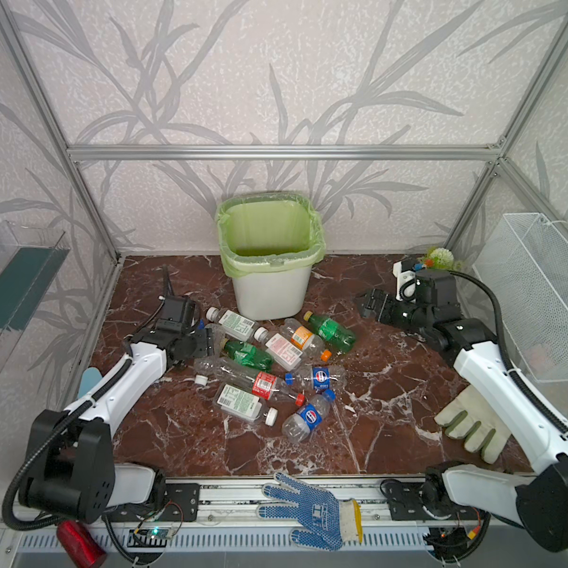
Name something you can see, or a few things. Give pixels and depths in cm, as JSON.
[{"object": "clear pepsi bottle blue cap", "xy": [307, 419], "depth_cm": 81.9}, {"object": "white trash bin", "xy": [266, 296], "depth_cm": 101.1}, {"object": "green plastic bin liner", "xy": [256, 232], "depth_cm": 105.3}, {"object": "green bottle", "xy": [247, 354], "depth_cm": 94.2}, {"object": "green bottle yellow cap", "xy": [340, 338], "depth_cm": 96.5}, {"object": "blue dotted work glove", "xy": [326, 521], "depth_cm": 72.4}]
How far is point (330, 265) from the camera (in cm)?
121.4
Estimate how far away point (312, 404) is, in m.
0.842
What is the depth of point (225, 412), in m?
0.870
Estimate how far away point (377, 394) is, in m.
0.919
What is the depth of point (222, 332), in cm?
96.3
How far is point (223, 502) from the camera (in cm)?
76.4
